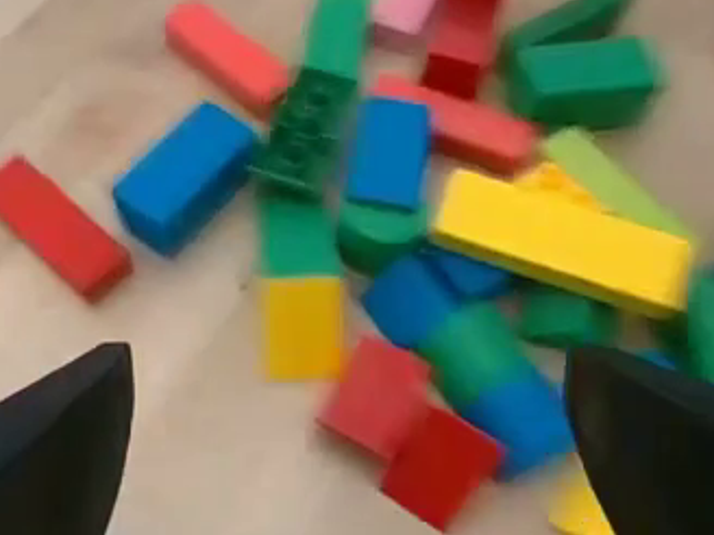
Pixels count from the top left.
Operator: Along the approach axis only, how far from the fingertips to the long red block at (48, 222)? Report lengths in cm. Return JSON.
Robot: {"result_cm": 18}
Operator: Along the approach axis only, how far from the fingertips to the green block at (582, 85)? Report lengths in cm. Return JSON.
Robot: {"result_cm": 22}
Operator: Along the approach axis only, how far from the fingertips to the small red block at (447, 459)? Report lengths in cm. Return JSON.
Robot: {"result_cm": 11}
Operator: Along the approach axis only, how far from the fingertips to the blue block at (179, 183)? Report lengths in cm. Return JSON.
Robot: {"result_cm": 18}
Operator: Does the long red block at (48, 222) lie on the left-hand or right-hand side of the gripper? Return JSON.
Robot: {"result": "left"}
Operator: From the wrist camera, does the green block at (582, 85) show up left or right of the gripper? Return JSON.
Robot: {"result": "right"}
